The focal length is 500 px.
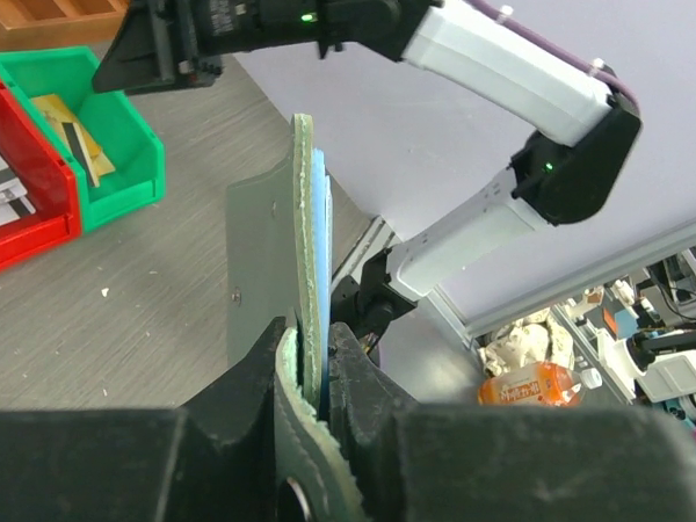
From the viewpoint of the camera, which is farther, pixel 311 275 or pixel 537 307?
pixel 537 307

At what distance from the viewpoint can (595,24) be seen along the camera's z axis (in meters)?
0.724

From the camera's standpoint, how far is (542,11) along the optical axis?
2.410ft

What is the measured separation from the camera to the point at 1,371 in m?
0.406

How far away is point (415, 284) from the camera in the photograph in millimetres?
627

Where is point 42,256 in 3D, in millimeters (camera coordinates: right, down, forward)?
(-303, -4, 475)

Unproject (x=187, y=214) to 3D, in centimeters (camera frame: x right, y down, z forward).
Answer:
(-20.9, -6.1, 63.7)

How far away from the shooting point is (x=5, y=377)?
0.406 m

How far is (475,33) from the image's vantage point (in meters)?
0.403

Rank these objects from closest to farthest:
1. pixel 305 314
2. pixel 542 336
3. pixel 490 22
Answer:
pixel 305 314 < pixel 490 22 < pixel 542 336

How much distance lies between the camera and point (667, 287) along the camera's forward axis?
100.1 cm

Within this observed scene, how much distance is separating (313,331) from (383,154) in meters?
0.830

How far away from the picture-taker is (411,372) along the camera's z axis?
82.9cm

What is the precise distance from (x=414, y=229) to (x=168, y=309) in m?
0.552

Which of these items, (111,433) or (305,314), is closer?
(111,433)

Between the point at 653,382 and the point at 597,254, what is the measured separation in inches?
172.51

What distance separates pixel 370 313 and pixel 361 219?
0.325m

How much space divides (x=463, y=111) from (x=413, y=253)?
342 mm

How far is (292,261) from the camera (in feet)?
0.410

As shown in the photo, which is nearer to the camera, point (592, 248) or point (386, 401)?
point (386, 401)

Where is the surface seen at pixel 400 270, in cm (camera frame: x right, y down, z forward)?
(6.4, 1.2, 62.2)

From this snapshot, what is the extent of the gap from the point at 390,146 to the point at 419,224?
0.531ft

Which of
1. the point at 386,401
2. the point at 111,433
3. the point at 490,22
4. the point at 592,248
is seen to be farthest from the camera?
the point at 592,248
